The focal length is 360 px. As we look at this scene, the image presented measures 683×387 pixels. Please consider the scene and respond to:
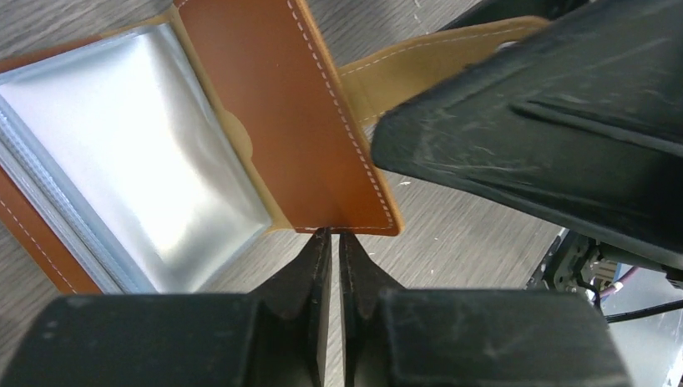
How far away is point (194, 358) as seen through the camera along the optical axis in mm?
30

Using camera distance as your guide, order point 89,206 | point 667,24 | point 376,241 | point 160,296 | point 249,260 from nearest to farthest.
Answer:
1. point 160,296
2. point 667,24
3. point 89,206
4. point 249,260
5. point 376,241

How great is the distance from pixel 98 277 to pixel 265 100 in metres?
0.091

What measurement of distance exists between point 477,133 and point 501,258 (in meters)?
0.249

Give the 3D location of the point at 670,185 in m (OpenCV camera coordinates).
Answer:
(0.079, -0.002, 0.086)

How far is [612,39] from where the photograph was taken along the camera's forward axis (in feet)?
0.242

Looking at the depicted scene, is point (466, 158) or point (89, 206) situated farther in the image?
point (89, 206)

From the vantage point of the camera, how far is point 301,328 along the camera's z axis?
64 millimetres

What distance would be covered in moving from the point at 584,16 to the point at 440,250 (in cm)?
20.1

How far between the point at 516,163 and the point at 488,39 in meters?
0.036

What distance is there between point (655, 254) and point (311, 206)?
0.362 feet

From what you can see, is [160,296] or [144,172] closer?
[160,296]

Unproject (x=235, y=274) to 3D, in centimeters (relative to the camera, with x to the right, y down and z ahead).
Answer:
(-5.2, 3.9, 17.5)

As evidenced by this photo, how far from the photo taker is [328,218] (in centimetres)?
14.9

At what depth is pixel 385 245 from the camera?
0.228 metres

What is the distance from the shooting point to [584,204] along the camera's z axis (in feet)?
0.300

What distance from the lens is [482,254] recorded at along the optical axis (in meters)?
0.287

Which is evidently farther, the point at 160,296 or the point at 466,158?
the point at 466,158

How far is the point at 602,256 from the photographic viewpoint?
376 millimetres

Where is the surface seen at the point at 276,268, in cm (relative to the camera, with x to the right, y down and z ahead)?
(-3.4, 3.9, 18.8)

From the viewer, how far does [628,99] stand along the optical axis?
7.9cm

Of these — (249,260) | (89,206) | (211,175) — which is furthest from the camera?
(249,260)

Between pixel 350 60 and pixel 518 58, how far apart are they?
5.17 inches
